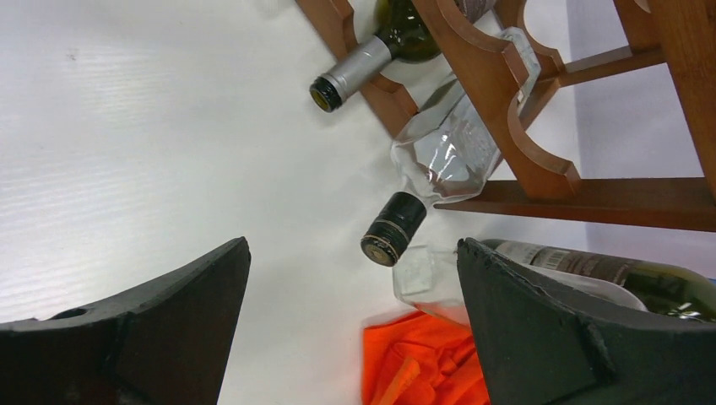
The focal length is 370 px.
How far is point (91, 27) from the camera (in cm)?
23.9
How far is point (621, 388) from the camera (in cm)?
6.0
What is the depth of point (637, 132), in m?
0.47
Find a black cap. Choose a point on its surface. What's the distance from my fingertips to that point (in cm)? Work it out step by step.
Where the fingertips would meet: pixel (352, 245), depth ~ 15.0 cm
Black cap: pixel (398, 219), depth ~ 24.7 cm
Forward = object depth - fingertip depth = 24.7 - 15.0 = 9.7 cm
Right of the fingertips ~ 3.0 cm
Down from the fingertips ~ -0.6 cm
Distance = sqrt(forward**2 + right**2 + down**2) = sqrt(9.7**2 + 3.0**2 + (-0.6)**2) = 10.2 cm
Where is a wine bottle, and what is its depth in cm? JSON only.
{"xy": [675, 291], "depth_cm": 25.6}
